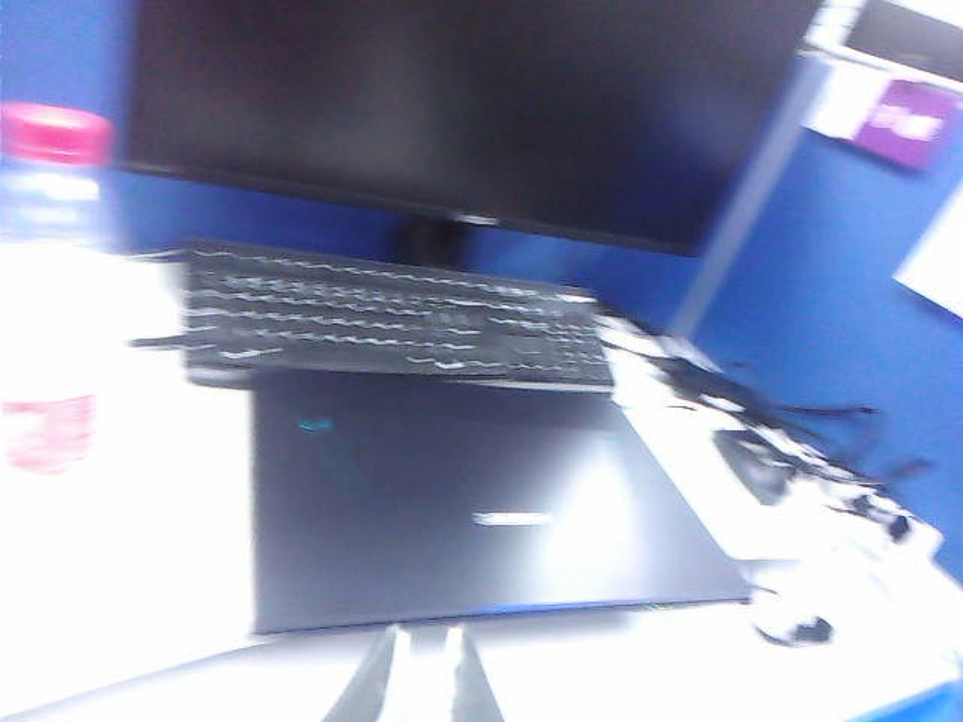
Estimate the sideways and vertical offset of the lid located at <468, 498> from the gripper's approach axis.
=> left 1.2 centimetres, then down 24.2 centimetres
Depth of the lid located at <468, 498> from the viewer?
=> ~48.7 centimetres
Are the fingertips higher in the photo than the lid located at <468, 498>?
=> no
